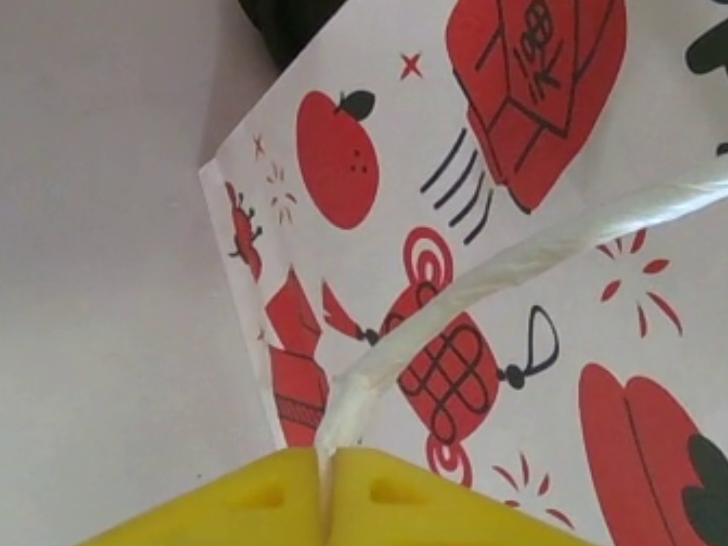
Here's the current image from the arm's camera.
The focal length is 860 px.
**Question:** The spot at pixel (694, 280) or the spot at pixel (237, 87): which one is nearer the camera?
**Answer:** spot at pixel (694, 280)

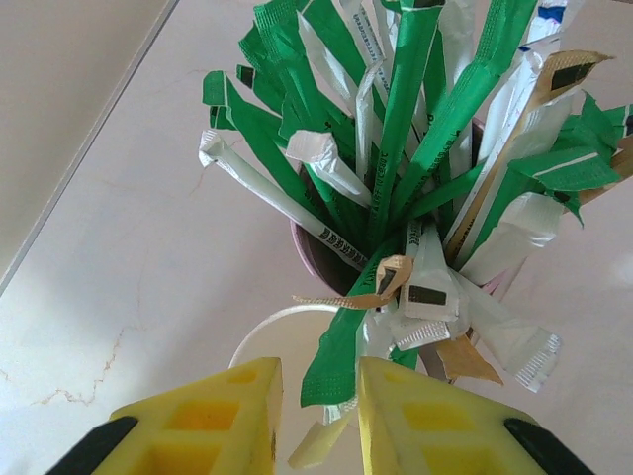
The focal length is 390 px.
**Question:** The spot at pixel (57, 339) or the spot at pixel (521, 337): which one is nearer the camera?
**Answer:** spot at pixel (521, 337)

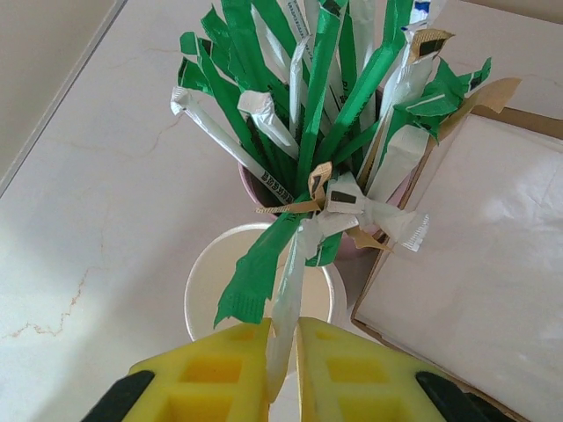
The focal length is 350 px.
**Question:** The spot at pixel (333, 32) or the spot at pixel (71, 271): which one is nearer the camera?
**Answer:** spot at pixel (333, 32)

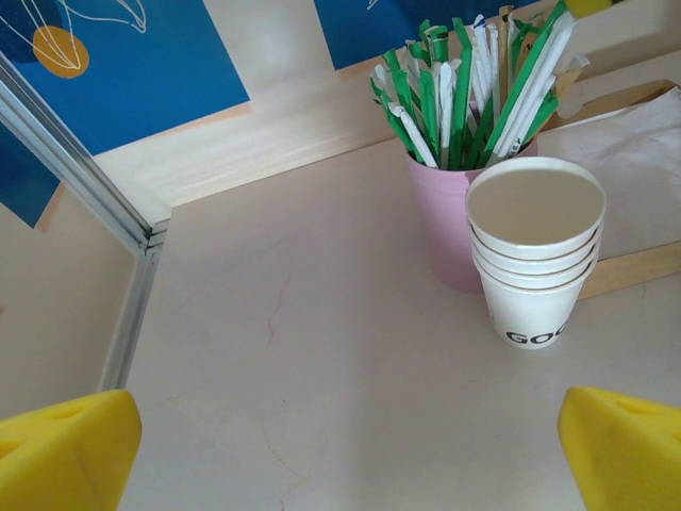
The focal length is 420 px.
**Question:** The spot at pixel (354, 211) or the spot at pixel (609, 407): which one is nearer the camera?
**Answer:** spot at pixel (609, 407)

